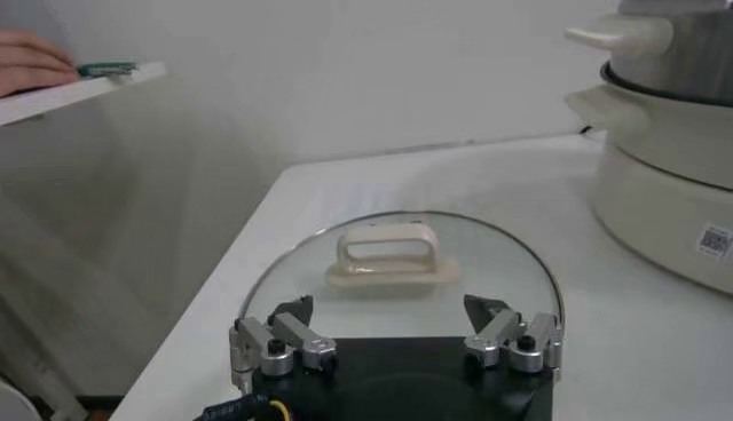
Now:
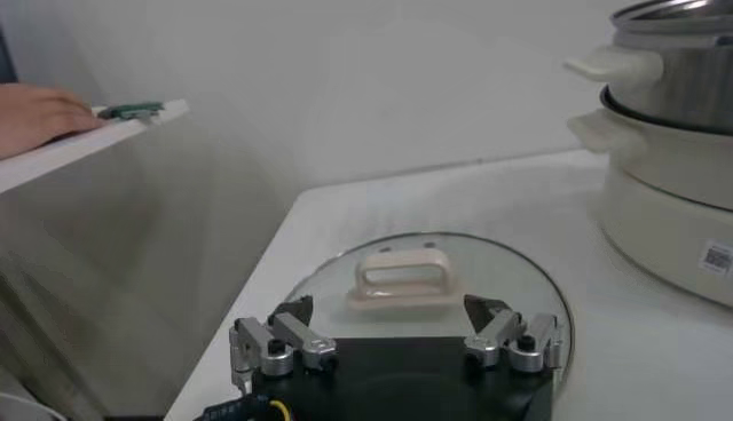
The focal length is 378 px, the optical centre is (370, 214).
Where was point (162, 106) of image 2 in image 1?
[135, 67]
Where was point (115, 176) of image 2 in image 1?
[87, 144]
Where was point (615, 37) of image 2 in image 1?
[621, 4]
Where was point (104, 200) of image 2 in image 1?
[75, 169]
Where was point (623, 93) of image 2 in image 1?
[626, 64]
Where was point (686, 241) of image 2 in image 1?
[682, 223]
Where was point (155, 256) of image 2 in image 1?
[130, 230]
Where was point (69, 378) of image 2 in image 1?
[38, 355]
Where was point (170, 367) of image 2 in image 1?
[145, 346]
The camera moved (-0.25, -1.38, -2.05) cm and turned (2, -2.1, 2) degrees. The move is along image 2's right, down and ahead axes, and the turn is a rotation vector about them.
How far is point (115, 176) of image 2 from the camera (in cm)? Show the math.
Same point in image 1: (87, 144)
Lens distortion: small
Corrected for the turn = (87, 144) rotated by (-2, 2.1, -2) degrees = (108, 169)
Parallax in x = 108 - 115 = -7 px, too small to triangulate
Estimated depth: about 73.5 cm
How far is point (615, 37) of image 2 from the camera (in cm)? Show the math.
Same point in image 1: (621, 4)
Lens distortion: small
Corrected for the turn = (621, 4) rotated by (-2, 2.1, -2) degrees = (629, 7)
Parallax in y = 7 - 37 = -30 px
Pixels from centre = 7 - 214 = -207 px
Depth = (focal length * move down - pixels from centre * move ahead) / parallax = (378 * (-1.38) - (-207) * (-2.05)) / (-30) = (-521.64 - 424.35) / (-30) = -945.99 / (-30) = 31.5 cm
